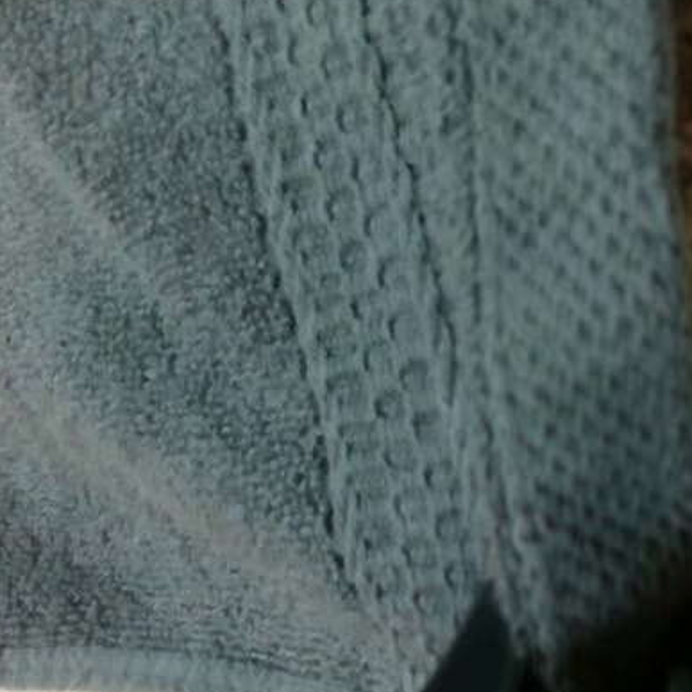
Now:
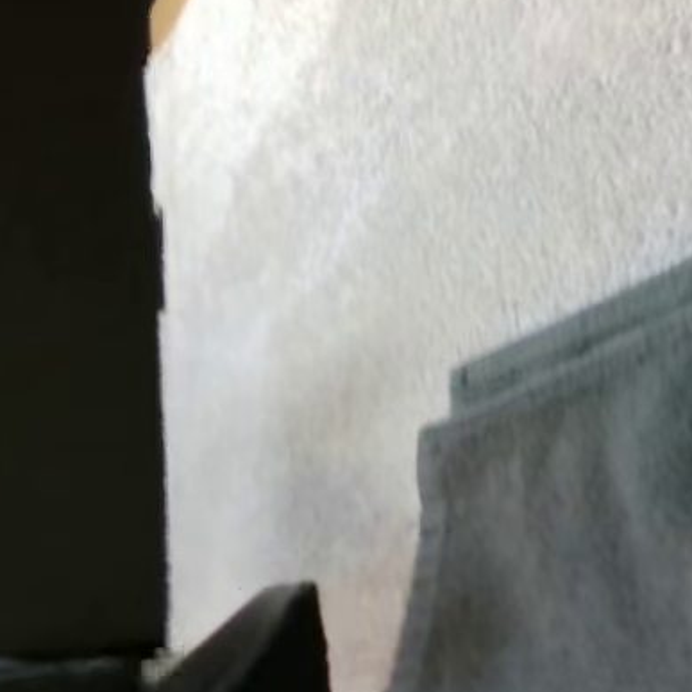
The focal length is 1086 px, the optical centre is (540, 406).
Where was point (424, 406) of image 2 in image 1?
out of view
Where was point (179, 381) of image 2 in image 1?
out of view
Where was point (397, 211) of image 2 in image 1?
out of view
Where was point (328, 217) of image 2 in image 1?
out of view
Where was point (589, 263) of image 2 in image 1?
out of view
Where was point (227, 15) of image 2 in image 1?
out of view
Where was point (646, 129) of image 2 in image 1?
out of view
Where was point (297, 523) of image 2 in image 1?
out of view
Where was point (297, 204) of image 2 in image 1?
out of view
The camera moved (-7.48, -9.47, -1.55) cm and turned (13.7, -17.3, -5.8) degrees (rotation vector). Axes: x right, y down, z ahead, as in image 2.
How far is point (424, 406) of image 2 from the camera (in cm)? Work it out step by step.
Same point in image 1: out of view, so can't triangulate
Depth by eye: about 41.5 cm
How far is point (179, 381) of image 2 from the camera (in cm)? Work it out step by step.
Same point in image 1: out of view, so can't triangulate
Depth by eye: about 69.2 cm
